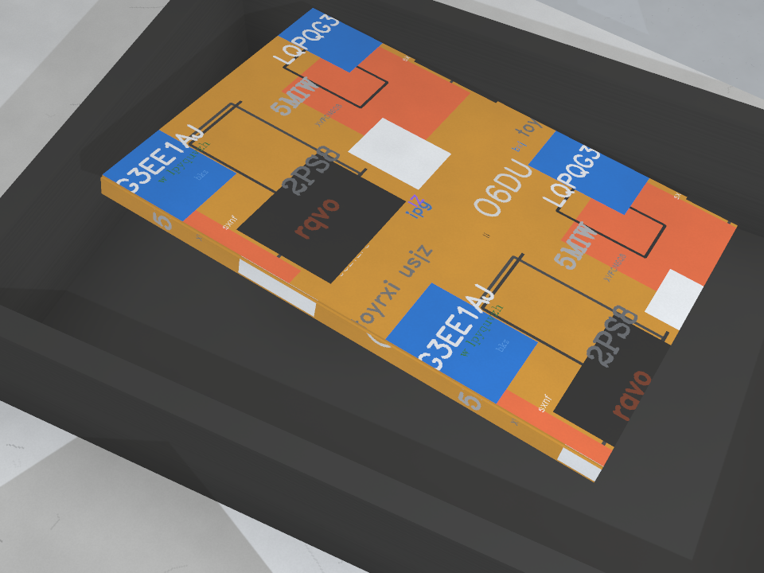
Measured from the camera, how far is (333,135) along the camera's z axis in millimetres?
499

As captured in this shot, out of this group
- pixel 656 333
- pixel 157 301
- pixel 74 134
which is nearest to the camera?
pixel 656 333

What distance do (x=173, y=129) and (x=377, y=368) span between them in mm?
145

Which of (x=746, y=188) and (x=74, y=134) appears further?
(x=746, y=188)

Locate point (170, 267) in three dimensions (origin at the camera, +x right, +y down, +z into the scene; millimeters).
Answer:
(-106, -10, 551)

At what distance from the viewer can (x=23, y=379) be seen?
1.550ft

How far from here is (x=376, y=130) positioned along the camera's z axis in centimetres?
50.6

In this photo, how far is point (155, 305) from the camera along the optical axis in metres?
0.538

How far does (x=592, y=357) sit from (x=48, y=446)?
0.247 meters

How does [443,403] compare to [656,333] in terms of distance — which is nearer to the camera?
[656,333]

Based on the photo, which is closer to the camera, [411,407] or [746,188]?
[411,407]

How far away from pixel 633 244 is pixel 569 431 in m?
0.110

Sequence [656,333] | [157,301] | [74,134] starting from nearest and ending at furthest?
[656,333] < [74,134] < [157,301]

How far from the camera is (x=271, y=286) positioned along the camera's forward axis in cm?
44.4

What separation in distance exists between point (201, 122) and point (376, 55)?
10.2 centimetres

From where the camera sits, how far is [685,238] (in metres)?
0.492

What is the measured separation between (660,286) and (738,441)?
0.294 feet

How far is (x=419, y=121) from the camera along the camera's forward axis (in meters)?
0.515

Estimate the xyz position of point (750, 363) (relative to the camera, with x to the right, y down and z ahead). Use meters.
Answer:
(0.177, 0.037, 0.525)

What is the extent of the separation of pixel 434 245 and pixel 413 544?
4.92 inches

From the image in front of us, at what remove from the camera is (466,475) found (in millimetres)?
490

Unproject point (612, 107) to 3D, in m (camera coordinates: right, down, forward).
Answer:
(0.114, -0.089, 0.545)

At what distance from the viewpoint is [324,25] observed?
0.552 metres
